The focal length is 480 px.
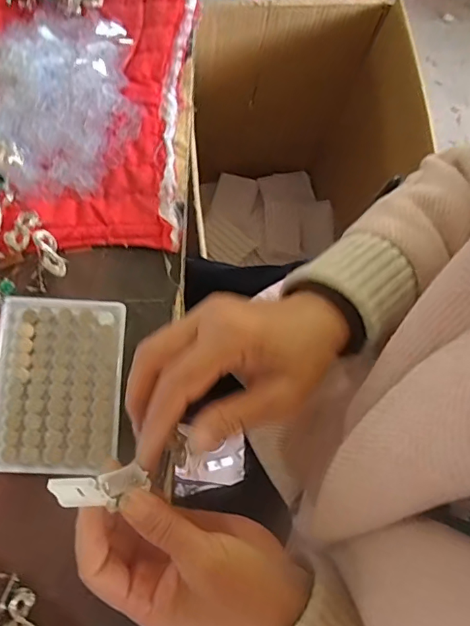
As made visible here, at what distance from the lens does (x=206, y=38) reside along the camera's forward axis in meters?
0.810

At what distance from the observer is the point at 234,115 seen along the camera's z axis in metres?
0.962

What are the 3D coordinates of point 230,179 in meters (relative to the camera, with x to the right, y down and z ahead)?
(-0.016, -0.298, 1.126)

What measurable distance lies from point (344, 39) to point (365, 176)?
0.925 feet

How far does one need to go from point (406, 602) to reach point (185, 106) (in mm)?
400

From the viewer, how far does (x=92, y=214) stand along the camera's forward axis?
38.7 centimetres

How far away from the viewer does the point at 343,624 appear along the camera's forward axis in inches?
10.34

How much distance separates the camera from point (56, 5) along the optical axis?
0.436m

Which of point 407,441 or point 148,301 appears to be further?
point 148,301

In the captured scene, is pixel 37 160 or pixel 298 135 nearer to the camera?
pixel 37 160

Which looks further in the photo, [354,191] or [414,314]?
[354,191]

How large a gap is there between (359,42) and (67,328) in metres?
0.732

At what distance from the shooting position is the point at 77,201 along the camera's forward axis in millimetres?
389

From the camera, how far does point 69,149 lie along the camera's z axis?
1.308 feet

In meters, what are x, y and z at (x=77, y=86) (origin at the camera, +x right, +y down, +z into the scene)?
(-0.135, -0.190, 0.409)

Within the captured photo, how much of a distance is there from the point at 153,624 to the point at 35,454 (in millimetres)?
146

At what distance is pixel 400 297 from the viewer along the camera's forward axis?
318mm

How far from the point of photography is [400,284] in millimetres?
317

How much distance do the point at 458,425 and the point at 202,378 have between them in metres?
0.117

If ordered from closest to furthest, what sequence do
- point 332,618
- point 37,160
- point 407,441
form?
point 407,441
point 332,618
point 37,160

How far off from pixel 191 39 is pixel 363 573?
450mm

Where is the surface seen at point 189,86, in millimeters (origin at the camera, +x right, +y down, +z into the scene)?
(-44, -199, 443)

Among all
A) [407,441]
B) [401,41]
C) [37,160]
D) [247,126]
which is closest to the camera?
[407,441]
